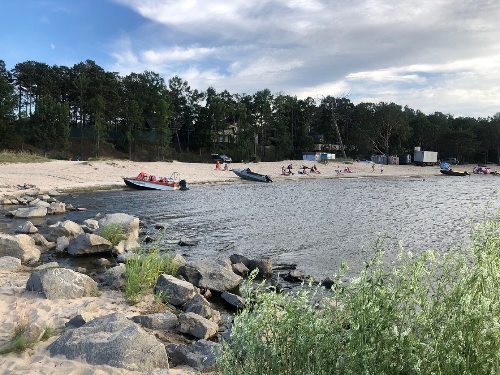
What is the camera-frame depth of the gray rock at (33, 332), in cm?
485.9
